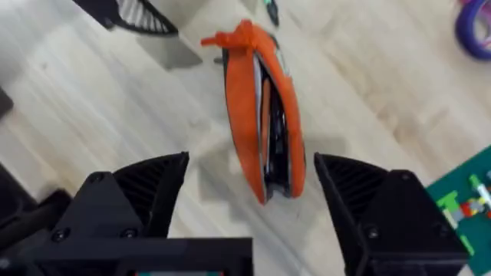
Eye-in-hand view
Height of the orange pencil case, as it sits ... 10.0 centimetres
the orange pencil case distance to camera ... 32.2 centimetres
